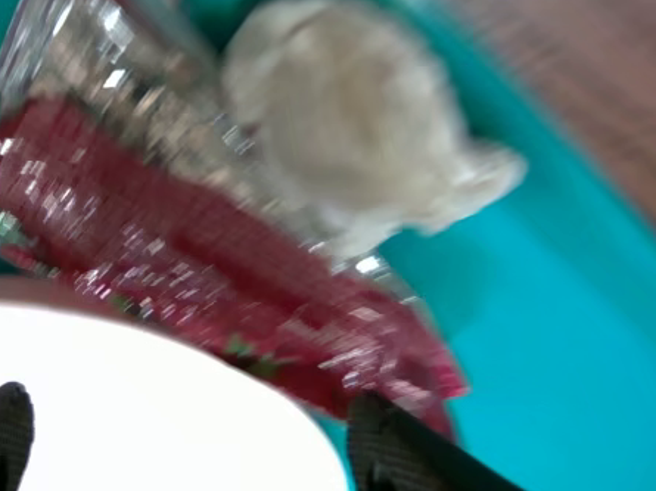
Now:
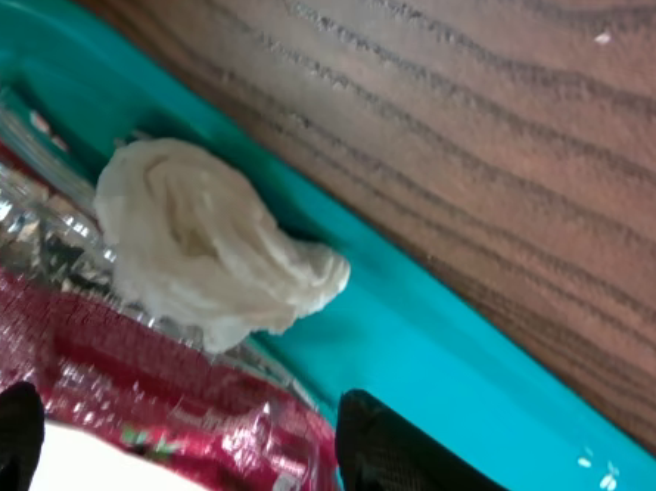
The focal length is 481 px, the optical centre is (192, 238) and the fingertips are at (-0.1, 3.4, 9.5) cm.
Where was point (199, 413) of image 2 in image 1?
[315, 326]
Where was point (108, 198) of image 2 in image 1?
[246, 62]
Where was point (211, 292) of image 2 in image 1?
[357, 182]
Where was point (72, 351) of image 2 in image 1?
[186, 249]
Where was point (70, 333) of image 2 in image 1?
[185, 228]
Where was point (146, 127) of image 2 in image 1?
out of view
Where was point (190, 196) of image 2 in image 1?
[347, 65]
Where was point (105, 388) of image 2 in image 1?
[218, 292]
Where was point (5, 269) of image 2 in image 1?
[118, 149]
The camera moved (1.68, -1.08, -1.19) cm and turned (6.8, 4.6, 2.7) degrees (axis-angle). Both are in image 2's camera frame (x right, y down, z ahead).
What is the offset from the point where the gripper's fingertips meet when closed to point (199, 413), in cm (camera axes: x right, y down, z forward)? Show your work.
Match in image 1: (315, 326)
Lens distortion: small
Without the rotation = (315, 326) rotated by (-6.8, -4.6, -2.7) degrees = (283, 379)
Disparity in x = 283 - 199 = 84 px
Pixels from centre = 283 - 192 = 91 px
Depth = (focal length * move right - pixels from centre * move ahead) / disparity = (481 * 1.68 - 91 * (-1.19)) / 84 = (808.08 - (-108.29)) / 84 = 916.37 / 84 = 10.9 cm
Right of the camera = (x - centre x) * depth / focal length = (199 - 192) * 10.9 / 481 = 0.2 cm
Down from the camera = (y - centre y) * depth / focal length = (413 - 238) * 10.9 / 481 = 4.0 cm
From the fingertips = (right, down, depth) - fingertips = (0.2, 4.0, 10.9) - (-0.1, 3.4, 9.5) = (0.3, 0.6, 1.4) cm
Would closing now pinch that exact spot? maybe
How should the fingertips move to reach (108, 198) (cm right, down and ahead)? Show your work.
Match in image 1: (246, 62)
Lens distortion: small
Without the rotation = (246, 62) rotated by (-6.8, -4.6, -2.7) degrees = (199, 124)
Disparity in x = 199 - 108 = 91 px
Pixels from centre = 199 - 192 = 7 px
Depth = (focal length * move right - pixels from centre * move ahead) / disparity = (481 * 1.68 - 7 * (-1.19)) / 91 = (808.08 - (-8.33)) / 91 = 816.41 / 91 = 9.0 cm
Right of the camera = (x - centre x) * depth / focal length = (108 - 192) * 9.0 / 481 = -1.6 cm
Down from the camera = (y - centre y) * depth / focal length = (198 - 238) * 9.0 / 481 = -0.7 cm
From the fingertips = (right, down, depth) - fingertips = (-1.6, -0.7, 9.0) - (-0.1, 3.4, 9.5) = (-1.5, -4.1, -0.5) cm
Would closing now pinch that exact spot? no
